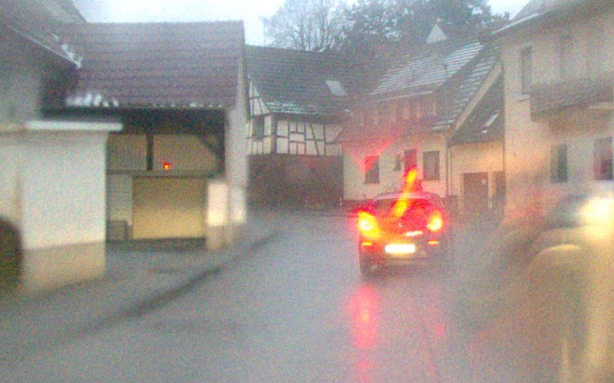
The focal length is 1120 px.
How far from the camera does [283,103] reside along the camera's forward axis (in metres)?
63.0

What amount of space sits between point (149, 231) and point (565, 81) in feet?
43.8

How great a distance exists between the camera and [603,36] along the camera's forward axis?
3323 cm

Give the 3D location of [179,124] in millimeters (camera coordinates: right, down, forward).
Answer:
(-3693, -1864, 32878)

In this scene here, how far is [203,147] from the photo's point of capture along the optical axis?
3098 centimetres

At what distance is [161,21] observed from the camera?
30.7 m

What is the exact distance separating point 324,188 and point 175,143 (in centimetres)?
3312

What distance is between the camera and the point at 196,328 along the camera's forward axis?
13223 mm

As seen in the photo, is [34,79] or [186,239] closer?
[34,79]

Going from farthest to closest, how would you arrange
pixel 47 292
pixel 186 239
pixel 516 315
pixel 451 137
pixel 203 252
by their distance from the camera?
pixel 451 137, pixel 186 239, pixel 203 252, pixel 47 292, pixel 516 315

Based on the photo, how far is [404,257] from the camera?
19.6m

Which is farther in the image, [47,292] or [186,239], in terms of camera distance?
[186,239]

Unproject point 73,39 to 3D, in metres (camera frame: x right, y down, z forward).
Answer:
(-6.19, -3.85, 30.24)

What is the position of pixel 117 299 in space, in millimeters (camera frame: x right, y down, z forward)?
(-2609, 1435, 15678)

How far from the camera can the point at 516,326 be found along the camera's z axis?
1250 cm

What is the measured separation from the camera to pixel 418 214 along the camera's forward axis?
19699 millimetres

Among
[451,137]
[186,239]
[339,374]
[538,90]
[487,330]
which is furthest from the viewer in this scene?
[451,137]

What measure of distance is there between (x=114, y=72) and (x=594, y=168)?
1475cm

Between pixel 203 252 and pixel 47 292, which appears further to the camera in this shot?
pixel 203 252

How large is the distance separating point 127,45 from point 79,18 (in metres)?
4.18

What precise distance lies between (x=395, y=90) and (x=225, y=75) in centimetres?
3063

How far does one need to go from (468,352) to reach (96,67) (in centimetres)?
2081

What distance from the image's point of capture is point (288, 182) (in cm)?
6243
